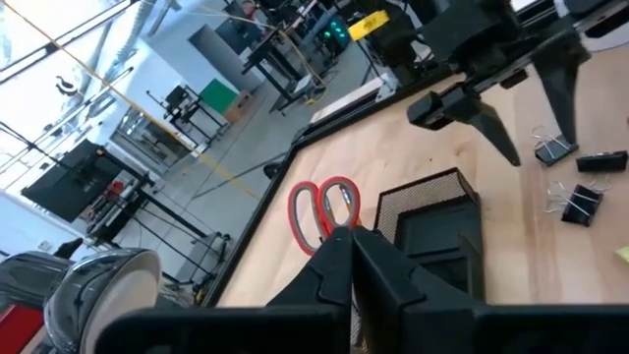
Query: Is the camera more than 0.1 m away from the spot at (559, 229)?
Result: yes
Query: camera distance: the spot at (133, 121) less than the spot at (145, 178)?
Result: no
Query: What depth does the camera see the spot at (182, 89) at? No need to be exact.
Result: 5.1 m
